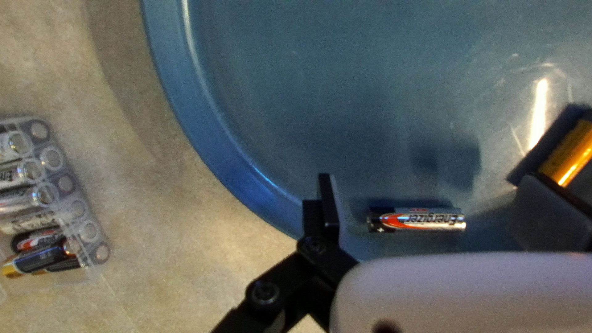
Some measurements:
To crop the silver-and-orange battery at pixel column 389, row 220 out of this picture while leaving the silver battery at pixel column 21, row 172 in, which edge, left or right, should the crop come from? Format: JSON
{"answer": "right"}

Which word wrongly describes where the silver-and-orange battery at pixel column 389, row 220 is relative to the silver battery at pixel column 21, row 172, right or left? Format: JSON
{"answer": "left"}

